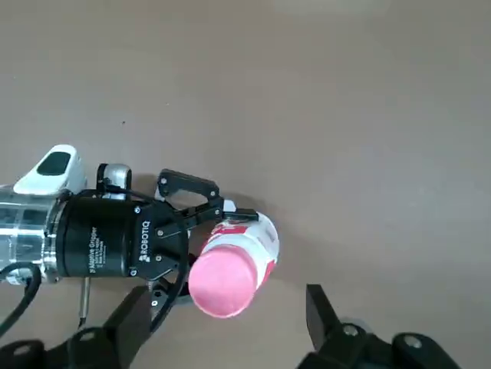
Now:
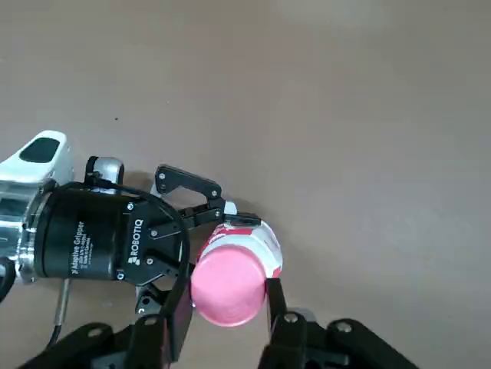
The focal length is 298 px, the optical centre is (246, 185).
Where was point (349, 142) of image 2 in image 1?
[341, 132]
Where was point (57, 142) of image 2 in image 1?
[69, 155]
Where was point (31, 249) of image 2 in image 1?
[53, 253]
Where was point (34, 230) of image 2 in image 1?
[55, 235]
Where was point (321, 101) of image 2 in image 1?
[312, 94]
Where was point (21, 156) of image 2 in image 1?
[38, 170]
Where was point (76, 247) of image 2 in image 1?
[91, 249]
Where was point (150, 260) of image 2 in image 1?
[159, 258]
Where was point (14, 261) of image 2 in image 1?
[38, 264]
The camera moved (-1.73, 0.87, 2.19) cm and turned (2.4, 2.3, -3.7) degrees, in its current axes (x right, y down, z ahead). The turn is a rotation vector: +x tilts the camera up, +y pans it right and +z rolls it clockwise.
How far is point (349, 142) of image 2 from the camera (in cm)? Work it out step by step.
Match in image 1: (341, 132)
Lens distortion: small
Without the rotation = (341, 132) rotated by (-2.4, -2.3, 3.7) degrees = (330, 151)
Shift in x = 330 − 349 = -19 px
Pixels from centre = 330 − 246 = 84 px
Depth = (focal length × move right − pixels from centre × move ahead) / shift = (298 × (-1.73) − 84 × 2.19) / (-19) = (-515.54 − 183.96) / (-19) = -699.5 / (-19) = 36.8 cm
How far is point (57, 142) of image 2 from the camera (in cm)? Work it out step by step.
Match in image 1: (69, 155)
Lens distortion: small
Without the rotation = (69, 155) rotated by (-2.4, -2.3, 3.7) degrees = (55, 155)
Shift in y = 155 − 142 = 13 px
Pixels from centre = 155 − 185 = -30 px
Depth = (focal length × move down − pixels from centre × move ahead) / shift = (298 × 0.87 − (-30) × 2.19) / 13 = (259.26 − (-65.7)) / 13 = 324.96 / 13 = 25.0 cm
